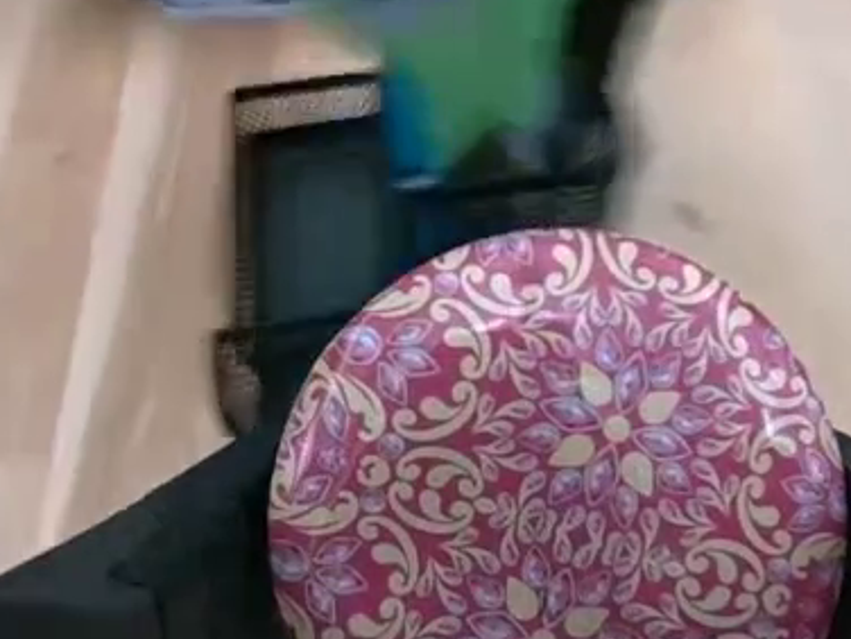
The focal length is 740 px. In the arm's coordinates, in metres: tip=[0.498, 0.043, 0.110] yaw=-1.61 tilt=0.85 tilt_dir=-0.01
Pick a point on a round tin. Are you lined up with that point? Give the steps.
Round tin: at (557, 476)
Going straight down, the gripper lands at: (530, 427)
Error right in the picture ≈ 0.002 m
Error up in the picture ≈ -0.014 m
Picture right, in the arm's axes = (cos(yaw), sin(yaw)) = (cos(-1.61), sin(-1.61)) = (-0.039, -0.999)
Picture up, in the arm's axes = (-sin(yaw), cos(yaw)) = (0.999, -0.039)
Move = error right × picture right + error up × picture up = 0.002 × (-0.039, -0.999) + (-0.014) × (0.999, -0.039) = (-0.014, -0.001) m
New position = tip + move = (0.498, 0.043) + (-0.014, -0.001) = (0.484, 0.042) m
Distance to move = √((-0.014)² + (-0.001)²) = 0.014 m
Lined up (within 0.02 m)? 0.014 < 0.02, so yes
